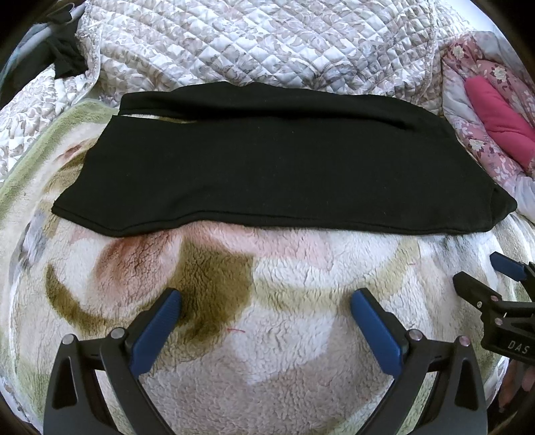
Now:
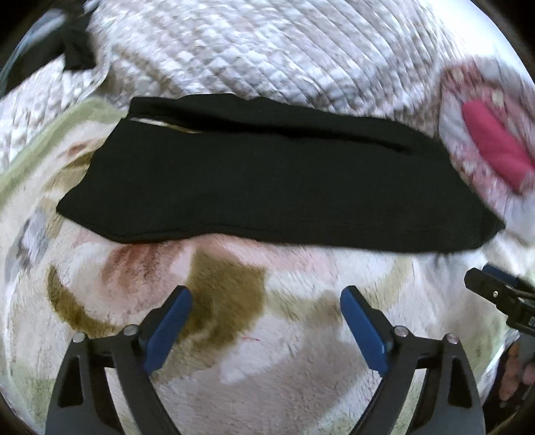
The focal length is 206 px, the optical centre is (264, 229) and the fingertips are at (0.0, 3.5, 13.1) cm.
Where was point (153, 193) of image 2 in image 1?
[144, 185]
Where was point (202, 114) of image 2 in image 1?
[195, 104]
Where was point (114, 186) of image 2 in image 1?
[107, 182]
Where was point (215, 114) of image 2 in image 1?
[209, 103]
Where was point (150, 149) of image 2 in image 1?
[142, 142]
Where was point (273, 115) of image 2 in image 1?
[268, 98]
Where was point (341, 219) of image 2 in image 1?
[338, 199]
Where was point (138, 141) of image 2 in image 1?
[130, 136]
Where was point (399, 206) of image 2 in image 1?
[402, 185]
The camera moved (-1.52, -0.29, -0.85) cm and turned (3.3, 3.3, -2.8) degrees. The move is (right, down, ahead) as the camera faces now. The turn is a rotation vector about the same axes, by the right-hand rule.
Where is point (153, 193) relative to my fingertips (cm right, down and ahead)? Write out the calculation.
In image 1: (144, 185)
Lens distortion: too large to triangulate
Estimated depth ≈ 15.7 cm
Right of the camera ≈ -9.6 cm
Down from the camera ≈ -3.2 cm
Offset = (right, down, depth) - fingertips = (-9.6, -3.2, 15.7) - (0.0, 3.5, 13.1) = (-9.6, -6.7, 2.6) cm
Is that point where the fingertips would close? no
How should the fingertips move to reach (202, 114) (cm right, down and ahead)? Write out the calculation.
In image 1: (195, 104)
Lens distortion: too large to triangulate
Estimated depth ≈ 22.2 cm
Right of the camera ≈ -7.8 cm
Down from the camera ≈ -14.5 cm
Offset = (right, down, depth) - fingertips = (-7.8, -14.5, 22.2) - (0.0, 3.5, 13.1) = (-7.8, -18.0, 9.1) cm
Is that point where the fingertips would close? no
